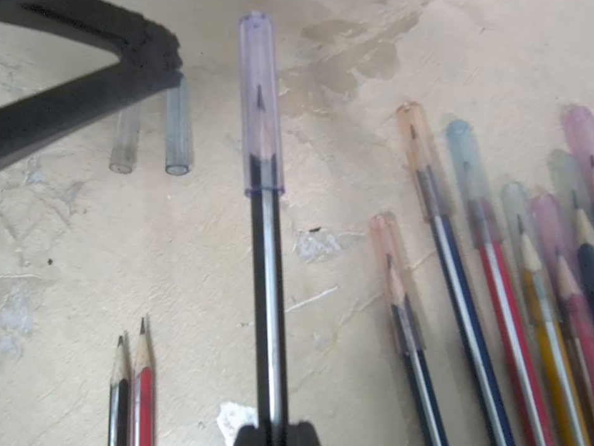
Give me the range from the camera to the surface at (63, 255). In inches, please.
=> 7.4 inches
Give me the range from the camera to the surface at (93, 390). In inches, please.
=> 6.6 inches
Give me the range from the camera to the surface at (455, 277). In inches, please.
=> 6.2 inches
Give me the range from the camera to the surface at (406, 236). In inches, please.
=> 6.7 inches
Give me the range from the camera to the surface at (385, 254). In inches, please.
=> 6.6 inches
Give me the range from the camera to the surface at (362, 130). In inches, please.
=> 7.3 inches
